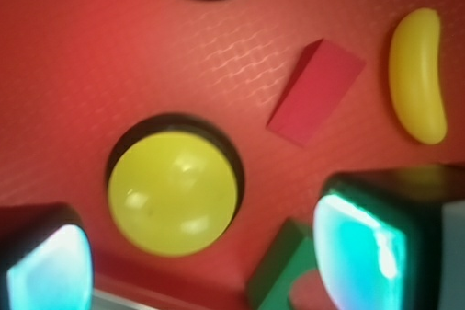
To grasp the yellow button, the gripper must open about 7 cm.
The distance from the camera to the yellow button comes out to 16 cm.
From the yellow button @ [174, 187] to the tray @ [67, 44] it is 11 cm.
